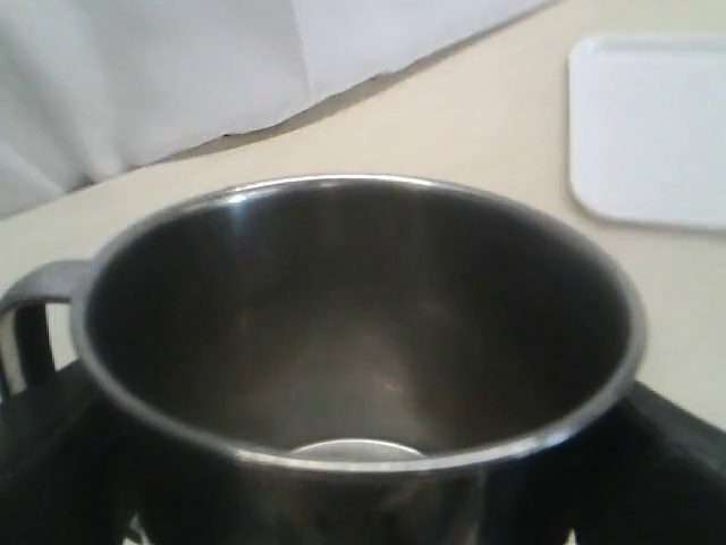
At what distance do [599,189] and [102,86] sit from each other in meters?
0.358

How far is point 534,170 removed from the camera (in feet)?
1.353

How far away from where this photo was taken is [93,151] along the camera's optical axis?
1.426 feet

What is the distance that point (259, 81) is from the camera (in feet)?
1.456

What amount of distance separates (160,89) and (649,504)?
0.420 meters

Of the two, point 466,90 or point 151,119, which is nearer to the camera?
point 151,119

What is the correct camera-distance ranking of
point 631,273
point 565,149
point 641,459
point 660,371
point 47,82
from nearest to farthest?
point 641,459 < point 660,371 < point 631,273 < point 47,82 < point 565,149

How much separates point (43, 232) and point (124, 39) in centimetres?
16.1

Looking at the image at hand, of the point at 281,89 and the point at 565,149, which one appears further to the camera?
the point at 281,89

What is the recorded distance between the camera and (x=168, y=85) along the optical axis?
0.418m

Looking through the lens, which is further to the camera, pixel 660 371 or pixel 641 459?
pixel 660 371

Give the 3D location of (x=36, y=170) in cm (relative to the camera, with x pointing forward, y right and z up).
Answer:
(42.9, -24.6, 5.8)

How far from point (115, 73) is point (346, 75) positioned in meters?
0.181

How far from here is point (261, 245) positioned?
13.7 centimetres

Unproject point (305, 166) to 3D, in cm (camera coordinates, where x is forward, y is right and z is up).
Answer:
(44.4, -4.4, 6.4)

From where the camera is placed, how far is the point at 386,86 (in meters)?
0.491

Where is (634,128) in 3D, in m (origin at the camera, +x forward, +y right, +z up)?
(0.421, 0.205, 0.088)

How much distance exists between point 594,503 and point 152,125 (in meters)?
0.426

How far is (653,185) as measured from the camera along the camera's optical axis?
0.389 meters

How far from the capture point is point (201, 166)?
458mm

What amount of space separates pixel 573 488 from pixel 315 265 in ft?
0.257

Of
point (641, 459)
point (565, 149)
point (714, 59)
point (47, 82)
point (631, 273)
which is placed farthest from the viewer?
point (714, 59)

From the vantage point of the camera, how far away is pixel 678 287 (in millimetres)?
345
